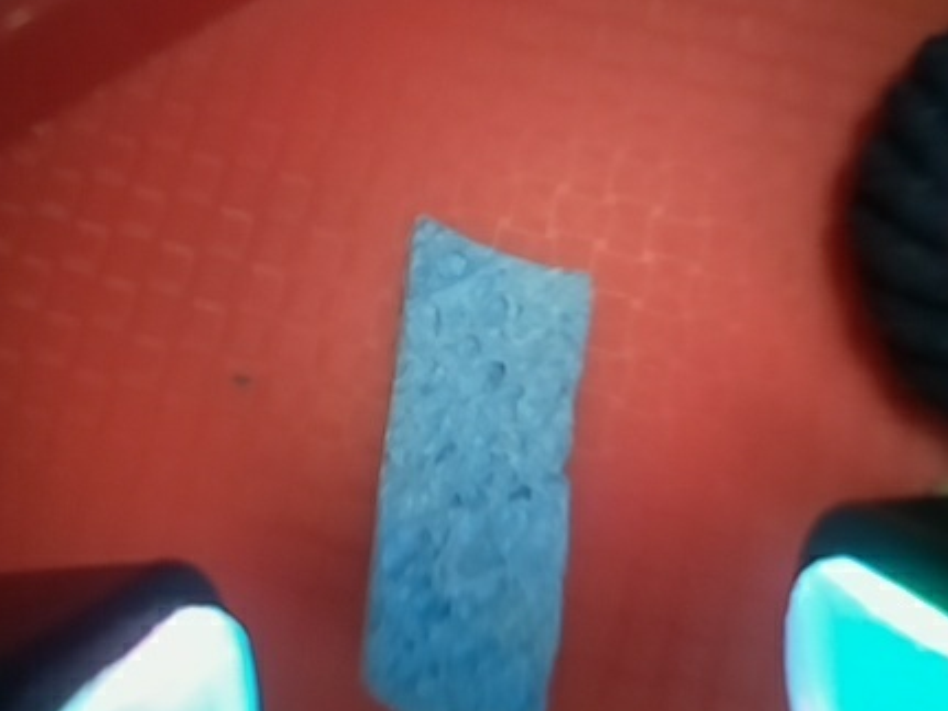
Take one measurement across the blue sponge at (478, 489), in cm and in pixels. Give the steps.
True size ≈ 2.7 cm
Endpoints: (380, 480), (568, 498)
Size in pixels = √((568 − 380)² + (498 − 480)²) = 189 px
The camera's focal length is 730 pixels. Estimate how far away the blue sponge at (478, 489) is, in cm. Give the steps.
Distance from the camera = focal length × true size / size in pixels = 730 × 2.7 / 189 = 10.4 cm
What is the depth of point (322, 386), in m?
0.119
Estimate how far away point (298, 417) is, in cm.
11.8
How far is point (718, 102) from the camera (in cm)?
12.4
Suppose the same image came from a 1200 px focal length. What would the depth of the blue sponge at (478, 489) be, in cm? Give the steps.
Distance from the camera = focal length × true size / size in pixels = 1200 × 2.7 / 189 = 17.1 cm
